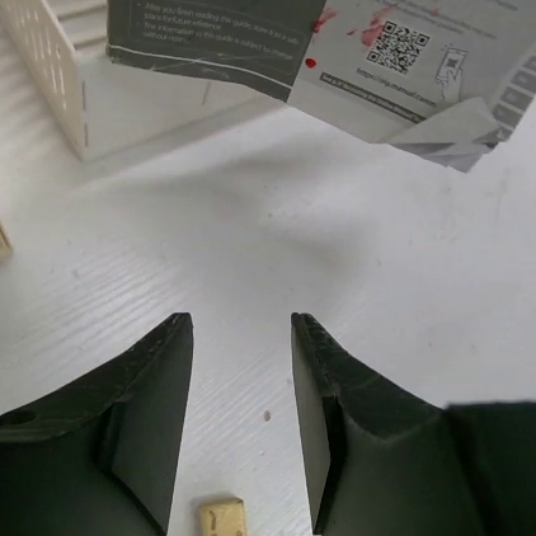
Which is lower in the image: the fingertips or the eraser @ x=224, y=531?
The eraser @ x=224, y=531.
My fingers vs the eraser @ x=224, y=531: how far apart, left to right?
11 millimetres left.
